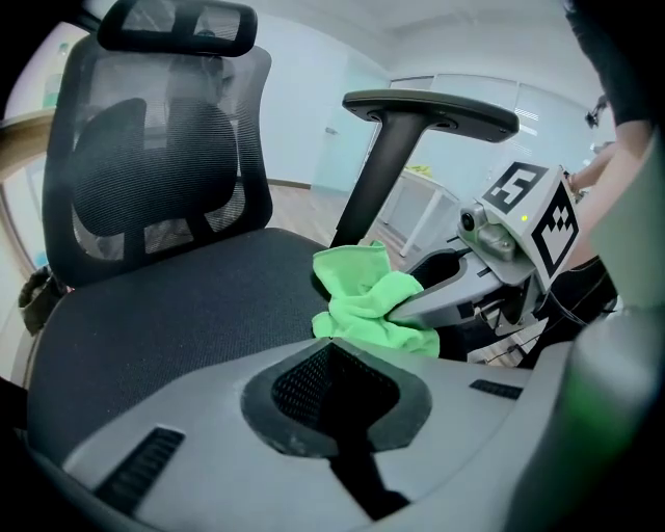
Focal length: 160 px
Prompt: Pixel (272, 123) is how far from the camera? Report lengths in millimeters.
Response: About 1685 mm

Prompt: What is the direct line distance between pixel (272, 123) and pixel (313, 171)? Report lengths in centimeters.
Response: About 98.6 cm

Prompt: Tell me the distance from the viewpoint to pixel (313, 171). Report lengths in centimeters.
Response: About 239.8 cm

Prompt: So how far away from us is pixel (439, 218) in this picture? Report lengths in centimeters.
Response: About 184.8 cm

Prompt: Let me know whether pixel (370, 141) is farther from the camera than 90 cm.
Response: Yes

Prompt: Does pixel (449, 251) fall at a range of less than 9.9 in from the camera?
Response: Yes

